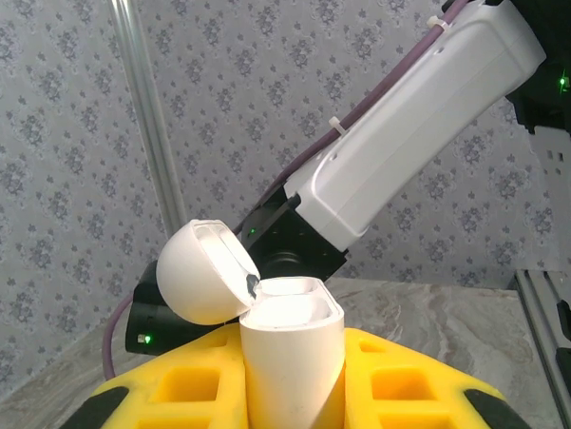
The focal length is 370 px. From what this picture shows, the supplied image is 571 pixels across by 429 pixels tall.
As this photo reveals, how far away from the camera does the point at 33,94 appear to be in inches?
23.54

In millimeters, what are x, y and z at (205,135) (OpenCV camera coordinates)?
(-178, -176, 828)

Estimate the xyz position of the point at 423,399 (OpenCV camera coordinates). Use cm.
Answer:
(2.4, 3.2, 6.5)

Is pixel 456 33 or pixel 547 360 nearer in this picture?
pixel 456 33

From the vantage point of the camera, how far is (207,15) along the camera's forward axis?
28.77 inches

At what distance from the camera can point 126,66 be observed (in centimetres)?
77.8

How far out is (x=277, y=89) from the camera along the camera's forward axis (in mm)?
737

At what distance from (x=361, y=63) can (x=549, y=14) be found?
0.499m

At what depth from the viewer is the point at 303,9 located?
67.0 cm

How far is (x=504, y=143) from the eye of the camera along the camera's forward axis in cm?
63.3

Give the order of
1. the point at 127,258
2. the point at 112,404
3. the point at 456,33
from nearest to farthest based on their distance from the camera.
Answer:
1. the point at 112,404
2. the point at 456,33
3. the point at 127,258

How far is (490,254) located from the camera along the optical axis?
703 millimetres

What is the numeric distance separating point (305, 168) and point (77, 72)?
24.42 inches

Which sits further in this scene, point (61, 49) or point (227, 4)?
point (227, 4)

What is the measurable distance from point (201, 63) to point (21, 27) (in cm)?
31.0

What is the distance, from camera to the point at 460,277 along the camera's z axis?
73.9cm

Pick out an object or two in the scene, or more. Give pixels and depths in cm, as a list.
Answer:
- white case (291, 358): 6.6 cm

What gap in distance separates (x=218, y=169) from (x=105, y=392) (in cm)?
80.7
